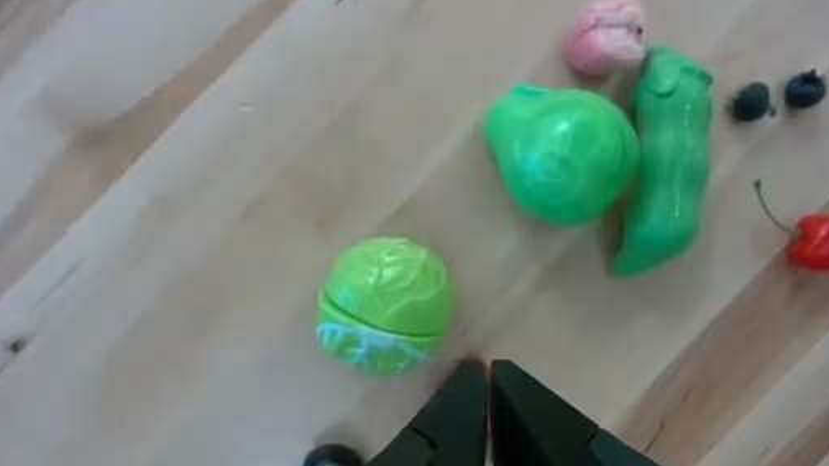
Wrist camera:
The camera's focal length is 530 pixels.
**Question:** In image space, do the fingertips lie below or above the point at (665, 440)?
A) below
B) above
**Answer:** B

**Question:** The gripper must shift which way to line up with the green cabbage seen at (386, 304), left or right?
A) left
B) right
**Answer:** A

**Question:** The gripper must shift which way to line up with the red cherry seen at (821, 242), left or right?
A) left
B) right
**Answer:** B

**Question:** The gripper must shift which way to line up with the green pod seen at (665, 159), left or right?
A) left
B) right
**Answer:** B

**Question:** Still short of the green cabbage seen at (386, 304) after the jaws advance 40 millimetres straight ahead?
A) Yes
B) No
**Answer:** A

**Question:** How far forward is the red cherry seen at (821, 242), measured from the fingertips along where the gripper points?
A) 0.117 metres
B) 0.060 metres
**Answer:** A

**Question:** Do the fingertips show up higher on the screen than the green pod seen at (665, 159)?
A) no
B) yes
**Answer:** A

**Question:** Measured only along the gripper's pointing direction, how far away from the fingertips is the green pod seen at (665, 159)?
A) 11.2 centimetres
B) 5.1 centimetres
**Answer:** A

